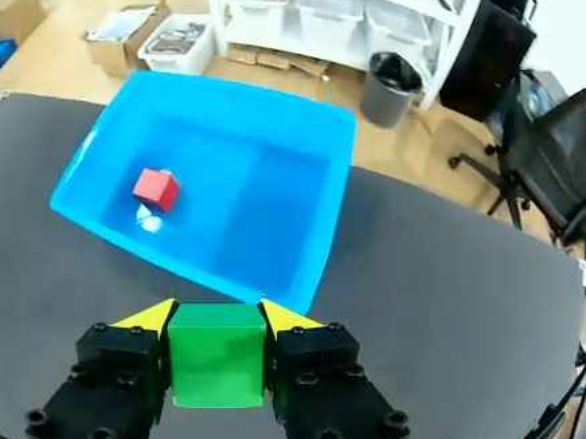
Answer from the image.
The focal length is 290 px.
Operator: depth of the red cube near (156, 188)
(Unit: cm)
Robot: 22.9 cm
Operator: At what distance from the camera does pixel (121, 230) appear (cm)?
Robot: 24.1 cm
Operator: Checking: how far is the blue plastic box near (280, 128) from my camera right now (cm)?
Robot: 26.3 cm
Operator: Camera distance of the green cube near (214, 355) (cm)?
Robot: 8.6 cm
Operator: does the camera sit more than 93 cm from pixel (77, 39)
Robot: yes
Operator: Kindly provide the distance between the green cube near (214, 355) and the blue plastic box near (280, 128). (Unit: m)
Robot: 0.223 m
